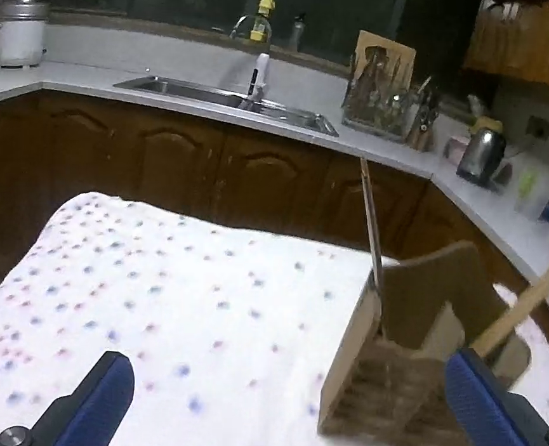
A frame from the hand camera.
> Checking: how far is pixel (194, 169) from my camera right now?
1.29 m
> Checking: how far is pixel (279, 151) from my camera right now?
1.28 m
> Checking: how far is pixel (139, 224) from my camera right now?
0.54 m
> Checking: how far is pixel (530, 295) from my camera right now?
0.29 m
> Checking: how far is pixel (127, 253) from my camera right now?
0.47 m
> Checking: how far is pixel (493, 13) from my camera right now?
1.46 m
